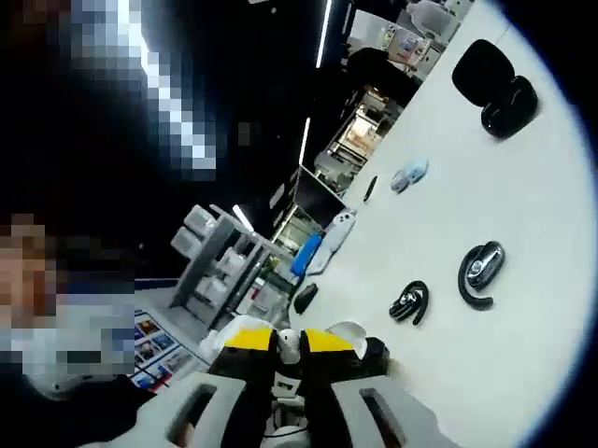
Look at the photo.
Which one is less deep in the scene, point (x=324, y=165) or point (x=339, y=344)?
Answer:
Point (x=339, y=344).
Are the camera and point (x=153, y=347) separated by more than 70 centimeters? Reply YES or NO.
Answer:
YES.
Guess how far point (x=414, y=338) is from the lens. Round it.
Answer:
11 centimeters.
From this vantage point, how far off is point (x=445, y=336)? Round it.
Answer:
9 centimeters.
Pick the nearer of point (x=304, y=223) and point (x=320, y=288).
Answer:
Point (x=320, y=288).
